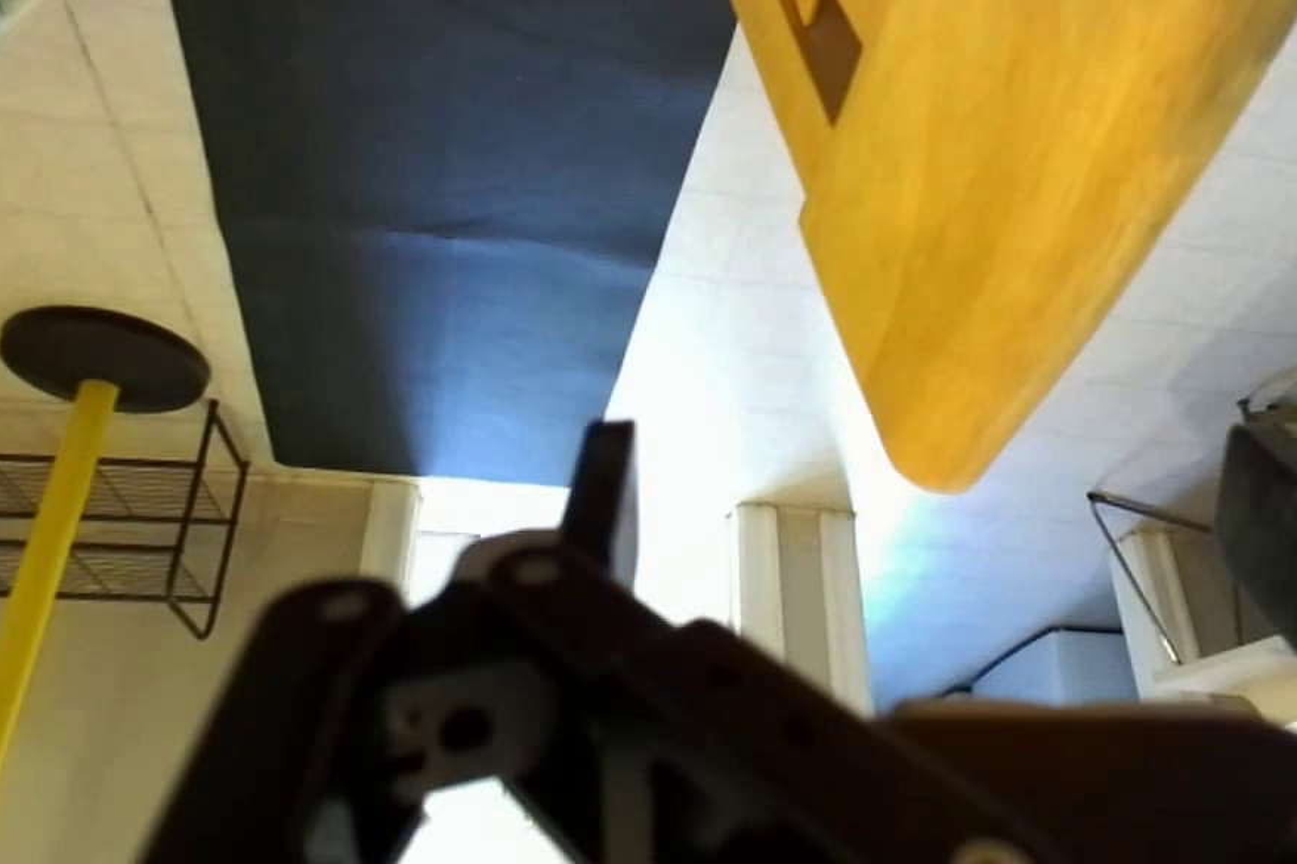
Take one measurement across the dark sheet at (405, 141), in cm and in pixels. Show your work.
Actual size: about 71.6 cm
Opposite edges: (206, 141), (692, 141)
Apparent size = 692 - 206 = 486 px
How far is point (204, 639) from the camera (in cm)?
238.8
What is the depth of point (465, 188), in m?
1.706
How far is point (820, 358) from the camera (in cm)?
216.8
